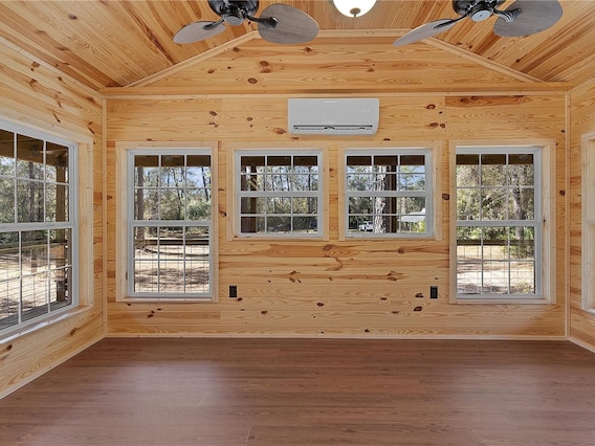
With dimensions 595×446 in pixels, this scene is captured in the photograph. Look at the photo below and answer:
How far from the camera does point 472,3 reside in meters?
1.82

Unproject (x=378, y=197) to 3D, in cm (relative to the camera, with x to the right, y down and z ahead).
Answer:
(83, -26, 340)

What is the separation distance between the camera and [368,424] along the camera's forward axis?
1.96 m

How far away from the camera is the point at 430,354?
9.56 ft

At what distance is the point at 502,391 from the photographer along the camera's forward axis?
2.29 metres

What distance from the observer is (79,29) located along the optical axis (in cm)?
254

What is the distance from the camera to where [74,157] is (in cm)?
321

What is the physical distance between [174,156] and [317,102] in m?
1.57

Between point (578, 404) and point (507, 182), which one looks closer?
point (578, 404)

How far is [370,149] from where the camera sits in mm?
3351

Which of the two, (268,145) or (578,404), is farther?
(268,145)

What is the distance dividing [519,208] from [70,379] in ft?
13.9

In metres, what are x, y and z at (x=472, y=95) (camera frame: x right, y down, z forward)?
(1.73, -1.25, 3.25)

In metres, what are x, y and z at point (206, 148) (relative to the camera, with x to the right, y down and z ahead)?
(-0.91, -0.75, 3.42)

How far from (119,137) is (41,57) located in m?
0.90

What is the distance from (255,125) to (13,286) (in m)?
2.38

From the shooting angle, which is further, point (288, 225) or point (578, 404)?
point (288, 225)

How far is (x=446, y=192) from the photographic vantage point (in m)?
3.30

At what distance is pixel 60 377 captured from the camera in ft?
8.66

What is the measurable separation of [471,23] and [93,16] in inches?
116

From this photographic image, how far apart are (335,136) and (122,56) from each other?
2.01 m
